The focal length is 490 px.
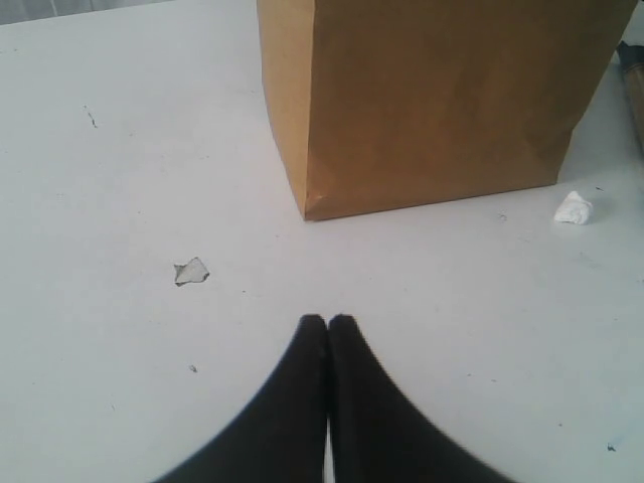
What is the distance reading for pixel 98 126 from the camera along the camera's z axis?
0.43 m

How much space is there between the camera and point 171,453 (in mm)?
228

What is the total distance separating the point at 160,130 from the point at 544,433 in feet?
1.19

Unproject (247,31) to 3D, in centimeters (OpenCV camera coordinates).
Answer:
(-9.1, -23.1, 61.3)

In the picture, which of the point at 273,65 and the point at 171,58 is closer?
the point at 273,65

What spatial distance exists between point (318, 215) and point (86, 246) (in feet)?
0.51

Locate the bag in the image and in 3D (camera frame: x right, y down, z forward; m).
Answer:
[433, 101], at (0.069, -0.072, 0.304)

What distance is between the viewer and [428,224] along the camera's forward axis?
0.36m

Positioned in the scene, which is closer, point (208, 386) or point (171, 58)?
point (208, 386)

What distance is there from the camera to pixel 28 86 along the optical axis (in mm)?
483

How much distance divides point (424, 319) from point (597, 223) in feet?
0.55

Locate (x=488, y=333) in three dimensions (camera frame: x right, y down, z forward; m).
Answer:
(0.096, 0.066, 0.286)

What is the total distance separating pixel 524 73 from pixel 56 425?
0.32m

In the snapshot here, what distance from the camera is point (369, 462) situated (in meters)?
0.06

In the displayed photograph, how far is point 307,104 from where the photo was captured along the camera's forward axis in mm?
290

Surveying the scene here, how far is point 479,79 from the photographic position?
0.991 ft

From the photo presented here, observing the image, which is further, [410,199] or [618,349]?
[410,199]

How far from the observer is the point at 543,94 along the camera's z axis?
32.4 cm
